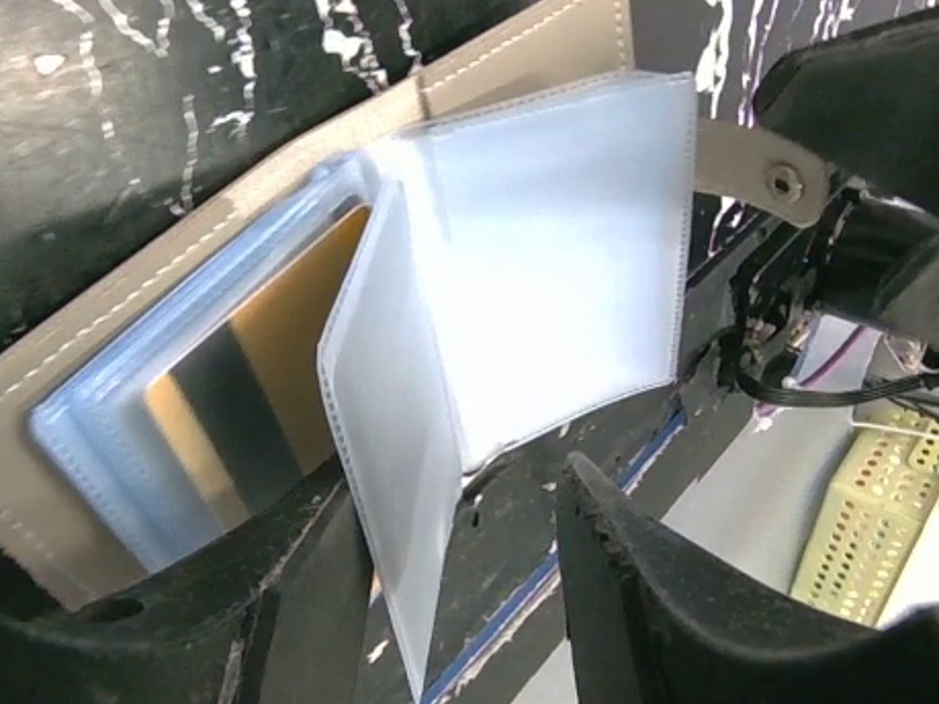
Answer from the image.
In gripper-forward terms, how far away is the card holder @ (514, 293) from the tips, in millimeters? 48mm more.
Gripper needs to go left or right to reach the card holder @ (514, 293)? Looks like right.
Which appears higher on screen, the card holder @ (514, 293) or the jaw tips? The card holder @ (514, 293) is higher in the photo.
